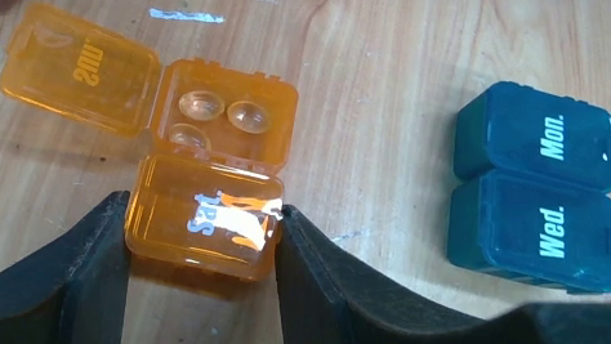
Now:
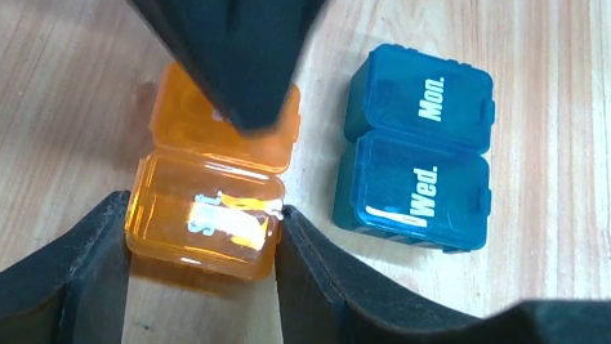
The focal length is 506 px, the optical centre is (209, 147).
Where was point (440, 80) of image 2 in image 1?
[559, 118]
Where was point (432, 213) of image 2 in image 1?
[562, 254]
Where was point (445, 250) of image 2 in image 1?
[571, 291]
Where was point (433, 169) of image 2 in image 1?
[559, 209]
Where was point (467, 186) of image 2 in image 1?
[595, 226]
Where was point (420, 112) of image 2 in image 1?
[542, 151]
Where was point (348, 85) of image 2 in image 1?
[454, 121]
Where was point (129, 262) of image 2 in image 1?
on the gripper
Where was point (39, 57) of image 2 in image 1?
hidden
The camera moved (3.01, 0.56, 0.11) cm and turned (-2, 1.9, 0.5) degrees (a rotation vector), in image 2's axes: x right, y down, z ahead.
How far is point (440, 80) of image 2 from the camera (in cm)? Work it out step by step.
Same point in image 1: (559, 118)
Lens distortion: small
Corrected for the turn = (559, 118) rotated by (2, -1.9, -0.5) degrees = (535, 98)
Shift in x = 535 - 440 = 95 px
Pixels from centre = 535 - 209 = 326 px
Depth = (focal length * move right - pixels from centre * move ahead) / shift = (506 * 3.01 - 326 * 0.11) / 95 = (1523.06 - 35.86) / 95 = 1487.2 / 95 = 15.7 cm
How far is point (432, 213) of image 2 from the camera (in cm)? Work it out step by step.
Same point in image 1: (562, 254)
Lens distortion: too large to triangulate
Depth ≈ 13.9 cm
